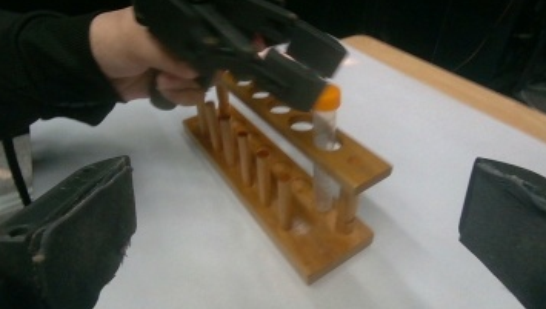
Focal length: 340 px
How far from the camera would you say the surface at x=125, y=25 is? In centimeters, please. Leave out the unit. 22.5
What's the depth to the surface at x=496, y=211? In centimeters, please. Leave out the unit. 7.7
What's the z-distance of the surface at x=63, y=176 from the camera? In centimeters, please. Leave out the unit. 34.7
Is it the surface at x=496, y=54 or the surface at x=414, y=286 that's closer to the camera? surface at x=414, y=286
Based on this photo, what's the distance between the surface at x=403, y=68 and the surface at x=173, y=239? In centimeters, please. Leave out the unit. 46.8
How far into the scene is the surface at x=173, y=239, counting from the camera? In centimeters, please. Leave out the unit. 28.4
